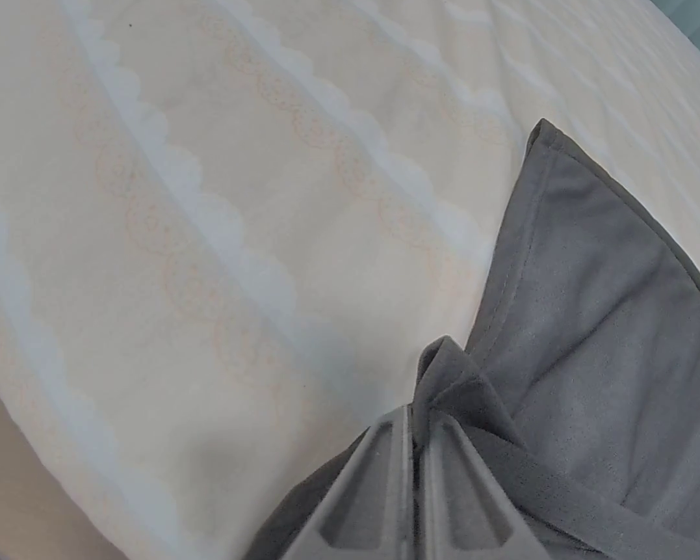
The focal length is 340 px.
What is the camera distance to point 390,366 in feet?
0.389

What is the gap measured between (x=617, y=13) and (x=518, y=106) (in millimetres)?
486

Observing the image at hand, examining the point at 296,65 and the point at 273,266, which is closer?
the point at 273,266

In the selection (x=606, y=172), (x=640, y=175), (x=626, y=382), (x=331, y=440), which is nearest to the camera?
(x=331, y=440)

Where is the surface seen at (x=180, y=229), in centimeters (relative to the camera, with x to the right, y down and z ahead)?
(-6.2, -1.7, 11.8)

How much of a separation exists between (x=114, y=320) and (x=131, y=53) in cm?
13.0

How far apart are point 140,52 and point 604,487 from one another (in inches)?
11.72

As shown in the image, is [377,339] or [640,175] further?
[640,175]

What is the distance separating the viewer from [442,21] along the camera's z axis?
7.48 inches

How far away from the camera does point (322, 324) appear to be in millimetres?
119

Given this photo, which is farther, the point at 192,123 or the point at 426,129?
the point at 426,129

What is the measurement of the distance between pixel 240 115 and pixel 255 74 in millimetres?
28

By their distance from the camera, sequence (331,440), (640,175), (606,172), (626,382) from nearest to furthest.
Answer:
(331,440) < (626,382) < (606,172) < (640,175)

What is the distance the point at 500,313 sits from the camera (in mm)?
124

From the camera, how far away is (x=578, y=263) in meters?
0.138

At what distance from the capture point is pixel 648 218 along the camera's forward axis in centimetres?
15.9

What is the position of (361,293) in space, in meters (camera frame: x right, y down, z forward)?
(0.004, 0.005, 0.124)

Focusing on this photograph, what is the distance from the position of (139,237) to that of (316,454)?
96mm

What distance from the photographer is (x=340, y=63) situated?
159 mm

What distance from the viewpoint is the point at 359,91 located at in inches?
6.09

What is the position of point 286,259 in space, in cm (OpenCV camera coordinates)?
(-2.3, -0.7, 12.3)

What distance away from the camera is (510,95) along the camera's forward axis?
0.580 feet

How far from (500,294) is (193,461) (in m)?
0.125
